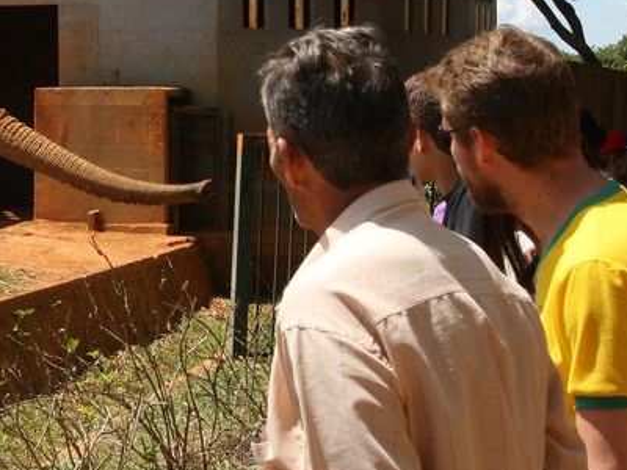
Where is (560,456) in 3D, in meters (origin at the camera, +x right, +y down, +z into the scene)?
(0.42, 0.38, 2.57)

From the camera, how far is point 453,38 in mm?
23123

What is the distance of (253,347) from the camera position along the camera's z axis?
840cm

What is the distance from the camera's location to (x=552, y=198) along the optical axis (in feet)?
10.00

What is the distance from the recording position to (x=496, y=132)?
2.98m

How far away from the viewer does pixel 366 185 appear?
2.38 metres

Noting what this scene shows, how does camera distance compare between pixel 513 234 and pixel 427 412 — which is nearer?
pixel 427 412

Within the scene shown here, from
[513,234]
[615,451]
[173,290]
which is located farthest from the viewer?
[173,290]

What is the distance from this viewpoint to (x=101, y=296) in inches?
559

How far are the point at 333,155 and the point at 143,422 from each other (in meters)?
3.74

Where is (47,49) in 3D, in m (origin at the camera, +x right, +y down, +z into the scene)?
(-4.85, -3.39, 25.47)

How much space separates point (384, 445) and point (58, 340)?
10699mm

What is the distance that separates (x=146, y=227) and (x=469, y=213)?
1408cm

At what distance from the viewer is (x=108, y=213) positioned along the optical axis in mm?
18861

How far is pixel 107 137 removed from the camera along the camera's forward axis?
1856cm

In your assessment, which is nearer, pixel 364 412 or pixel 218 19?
pixel 364 412

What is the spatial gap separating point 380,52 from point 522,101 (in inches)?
23.1

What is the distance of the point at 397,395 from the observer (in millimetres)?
2202

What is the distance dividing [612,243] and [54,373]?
9571 mm

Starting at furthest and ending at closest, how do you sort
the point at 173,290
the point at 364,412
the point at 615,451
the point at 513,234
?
the point at 173,290
the point at 513,234
the point at 615,451
the point at 364,412

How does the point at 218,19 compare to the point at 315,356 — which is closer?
the point at 315,356

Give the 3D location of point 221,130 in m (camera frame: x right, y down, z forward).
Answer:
(-1.21, -1.37, 18.66)

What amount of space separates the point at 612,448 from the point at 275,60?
1035 mm
